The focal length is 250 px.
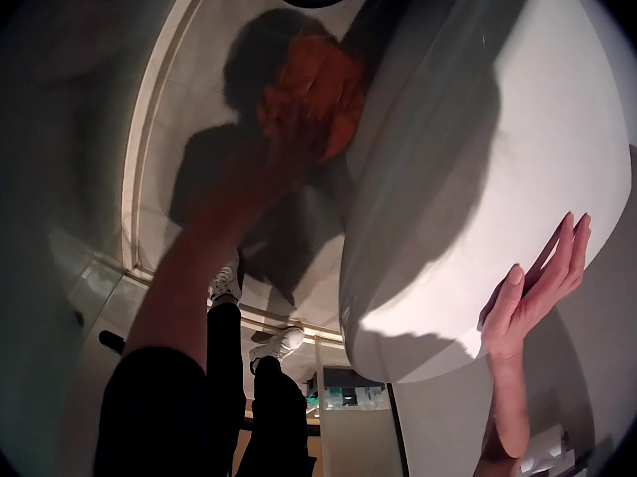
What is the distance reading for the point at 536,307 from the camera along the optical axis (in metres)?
0.158

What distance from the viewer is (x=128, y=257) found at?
23.93 inches

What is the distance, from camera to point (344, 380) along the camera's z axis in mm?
1042

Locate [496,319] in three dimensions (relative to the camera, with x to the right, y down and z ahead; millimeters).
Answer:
(174, 78, 182)

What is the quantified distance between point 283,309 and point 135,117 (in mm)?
744

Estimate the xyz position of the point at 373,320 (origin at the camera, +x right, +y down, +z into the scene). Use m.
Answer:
(0.045, 0.067, 0.189)

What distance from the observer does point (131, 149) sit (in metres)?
0.421

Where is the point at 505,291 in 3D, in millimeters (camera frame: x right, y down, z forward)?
(173, 48, 172)

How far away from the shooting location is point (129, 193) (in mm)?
484

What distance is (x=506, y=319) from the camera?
174 mm

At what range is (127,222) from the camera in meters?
0.530

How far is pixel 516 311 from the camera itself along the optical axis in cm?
17.5

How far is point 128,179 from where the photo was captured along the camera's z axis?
46.3 centimetres

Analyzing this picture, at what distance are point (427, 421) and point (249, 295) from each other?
76.0cm
